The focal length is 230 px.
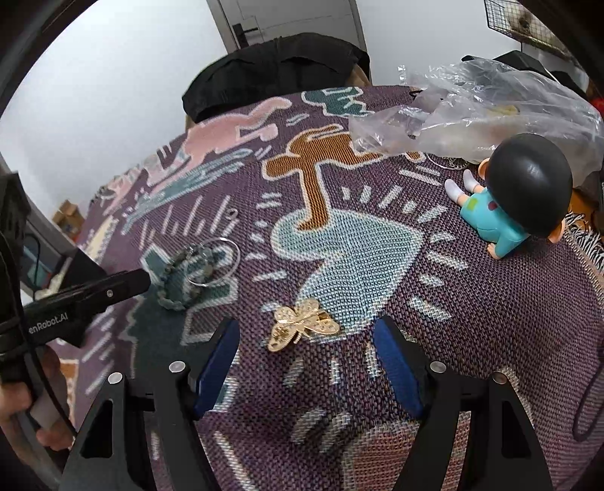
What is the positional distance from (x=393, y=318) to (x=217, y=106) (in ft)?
1.977

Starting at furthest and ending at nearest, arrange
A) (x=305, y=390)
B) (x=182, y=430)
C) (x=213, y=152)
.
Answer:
(x=213, y=152) > (x=305, y=390) > (x=182, y=430)

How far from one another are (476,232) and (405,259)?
0.067 metres

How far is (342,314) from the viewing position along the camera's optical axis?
13.5 cm

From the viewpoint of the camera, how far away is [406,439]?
0.081 meters

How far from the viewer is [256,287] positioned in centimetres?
16.0

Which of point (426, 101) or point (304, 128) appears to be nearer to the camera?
point (426, 101)

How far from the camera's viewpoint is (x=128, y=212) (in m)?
0.312

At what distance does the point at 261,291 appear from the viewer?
158mm

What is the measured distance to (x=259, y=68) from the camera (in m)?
0.435

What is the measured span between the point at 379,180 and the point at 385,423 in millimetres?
187

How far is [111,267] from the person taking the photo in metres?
0.235

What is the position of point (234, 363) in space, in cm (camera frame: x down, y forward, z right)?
(6.5, 13.1, -4.4)

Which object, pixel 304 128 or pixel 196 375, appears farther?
pixel 304 128

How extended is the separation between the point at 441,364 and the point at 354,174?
0.594 ft

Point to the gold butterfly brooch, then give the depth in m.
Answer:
[302, 324], 0.136 m

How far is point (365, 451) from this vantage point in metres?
0.083

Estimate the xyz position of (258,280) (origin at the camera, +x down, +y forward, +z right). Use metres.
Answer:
(0.014, 0.164, -0.033)
